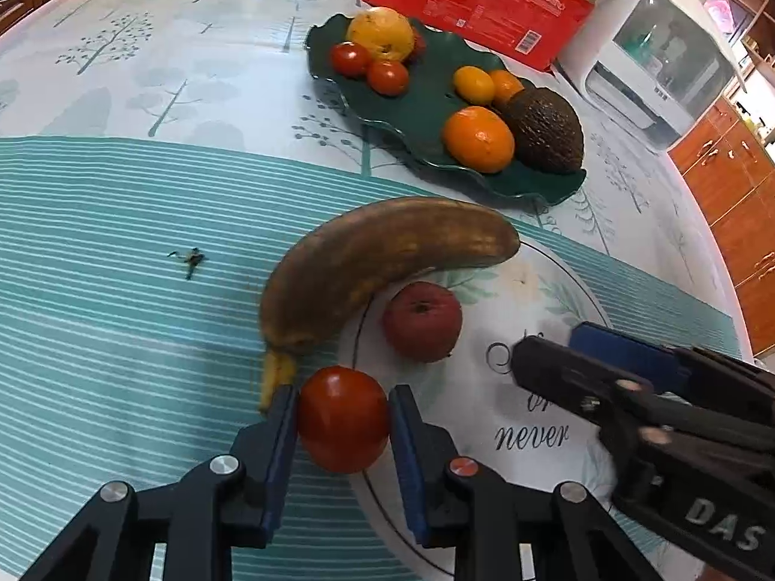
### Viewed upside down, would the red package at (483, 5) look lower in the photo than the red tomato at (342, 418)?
yes

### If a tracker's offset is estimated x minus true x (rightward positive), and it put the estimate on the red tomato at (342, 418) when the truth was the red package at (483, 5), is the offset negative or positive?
negative

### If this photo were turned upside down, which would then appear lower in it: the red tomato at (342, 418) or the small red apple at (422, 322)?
the small red apple

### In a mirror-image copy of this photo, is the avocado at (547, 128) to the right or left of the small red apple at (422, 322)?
left

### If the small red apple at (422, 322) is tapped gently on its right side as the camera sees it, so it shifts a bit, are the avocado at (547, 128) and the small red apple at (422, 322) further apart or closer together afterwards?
further apart

